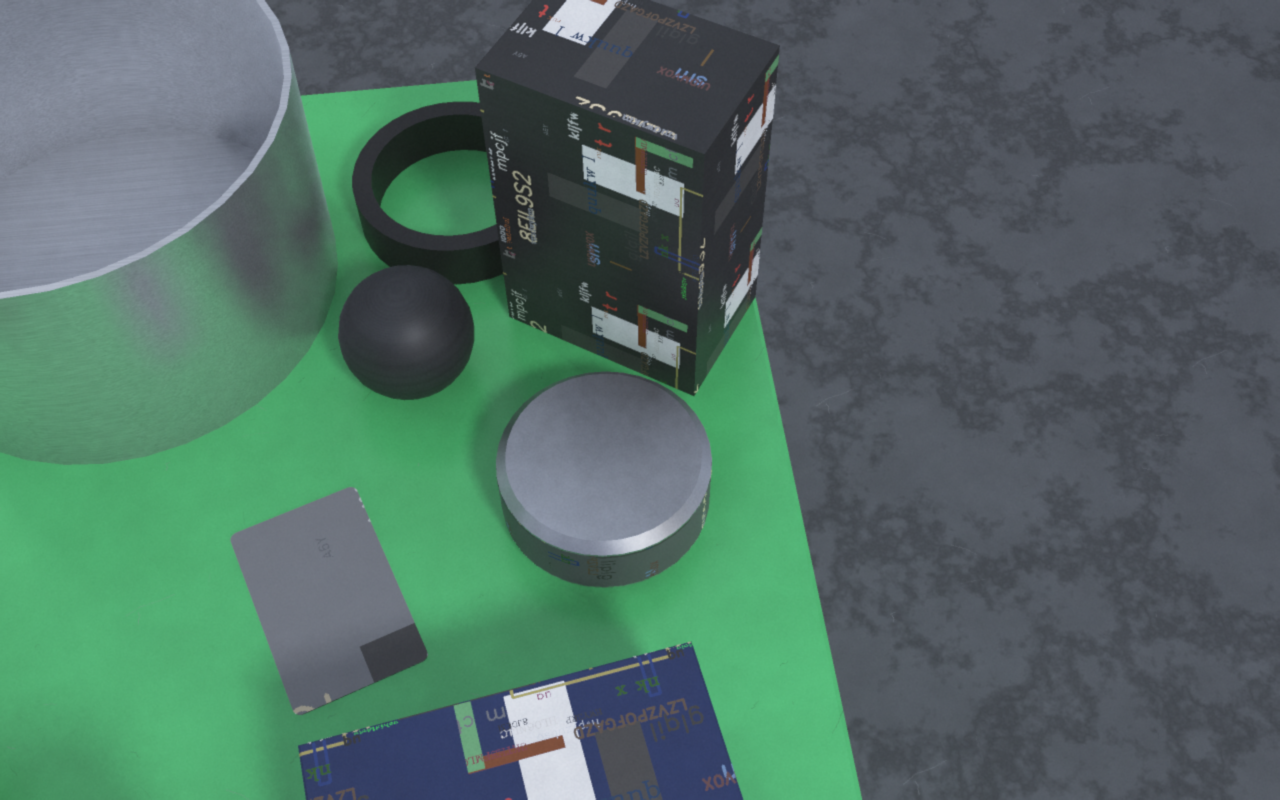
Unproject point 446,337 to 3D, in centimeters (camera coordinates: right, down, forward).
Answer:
(-7.9, -2.5, 57.0)

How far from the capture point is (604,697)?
452mm

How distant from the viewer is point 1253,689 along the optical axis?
48.68 inches

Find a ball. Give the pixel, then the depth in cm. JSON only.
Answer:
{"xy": [406, 332], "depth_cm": 56.3}

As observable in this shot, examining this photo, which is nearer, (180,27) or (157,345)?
(157,345)

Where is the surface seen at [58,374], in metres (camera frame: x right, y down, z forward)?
(-0.221, -0.010, 0.534)

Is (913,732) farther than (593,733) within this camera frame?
Yes

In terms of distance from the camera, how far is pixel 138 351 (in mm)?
537

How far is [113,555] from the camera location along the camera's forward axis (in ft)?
1.85

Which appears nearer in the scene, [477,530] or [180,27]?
[477,530]

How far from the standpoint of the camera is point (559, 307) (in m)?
0.60

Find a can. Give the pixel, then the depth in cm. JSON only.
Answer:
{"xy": [604, 478], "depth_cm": 54.2}

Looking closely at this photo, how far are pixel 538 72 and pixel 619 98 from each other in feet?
0.11

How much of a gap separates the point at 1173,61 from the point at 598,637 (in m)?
1.41

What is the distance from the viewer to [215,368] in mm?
570

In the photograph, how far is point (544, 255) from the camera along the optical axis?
0.58 m

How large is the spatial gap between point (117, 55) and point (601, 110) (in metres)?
0.29

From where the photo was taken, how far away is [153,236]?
2.146 ft

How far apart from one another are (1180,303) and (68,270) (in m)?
1.18
